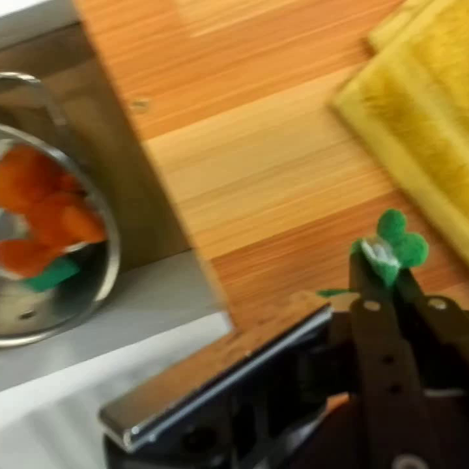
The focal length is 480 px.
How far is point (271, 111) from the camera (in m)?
0.204
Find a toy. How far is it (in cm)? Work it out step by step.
Location: (34, 189)
Endpoints: (3, 155), (58, 257)
Apparent size = sqrt((58 - 3)**2 + (257 - 155)**2) = 116 px
Actual size ~ 6.1 cm
Distance = focal length * actual size / apparent size = 480 * 6.1 / 116 = 25.2 cm
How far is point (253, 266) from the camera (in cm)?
22.6
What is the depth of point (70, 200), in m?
0.254
